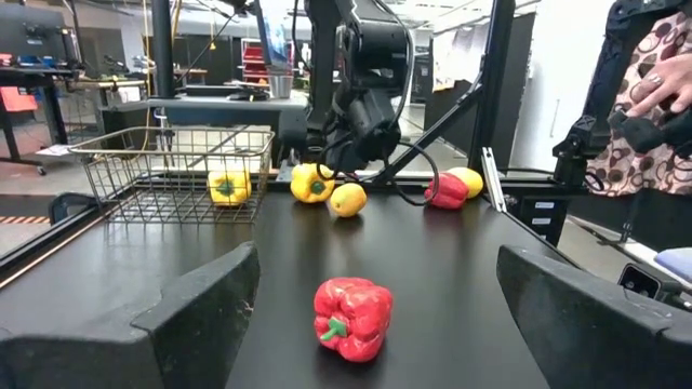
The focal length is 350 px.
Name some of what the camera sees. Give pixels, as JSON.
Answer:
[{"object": "person", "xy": [649, 86]}]

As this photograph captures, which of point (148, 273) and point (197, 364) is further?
point (148, 273)

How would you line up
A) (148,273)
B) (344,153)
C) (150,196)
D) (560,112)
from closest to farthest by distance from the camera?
(148,273), (344,153), (150,196), (560,112)

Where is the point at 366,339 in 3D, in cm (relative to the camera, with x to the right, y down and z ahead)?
(1.4, 12.1, 29.7)

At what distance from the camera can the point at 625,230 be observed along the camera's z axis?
8.668ft

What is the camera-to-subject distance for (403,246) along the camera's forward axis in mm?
522

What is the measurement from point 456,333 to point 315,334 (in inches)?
5.60

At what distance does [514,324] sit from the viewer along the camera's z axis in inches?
14.58

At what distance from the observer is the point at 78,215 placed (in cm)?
52.9

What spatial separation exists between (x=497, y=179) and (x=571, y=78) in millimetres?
3090

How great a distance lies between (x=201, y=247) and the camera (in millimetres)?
482

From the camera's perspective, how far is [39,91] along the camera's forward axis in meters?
3.472

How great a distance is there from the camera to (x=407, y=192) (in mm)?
759

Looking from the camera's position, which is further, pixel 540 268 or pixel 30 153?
pixel 30 153

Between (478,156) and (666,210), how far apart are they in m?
2.495

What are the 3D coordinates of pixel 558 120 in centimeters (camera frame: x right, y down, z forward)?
(197.7, -73.6, 328.2)

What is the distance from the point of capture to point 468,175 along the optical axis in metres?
0.717

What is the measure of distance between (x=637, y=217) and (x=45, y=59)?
533.7 centimetres
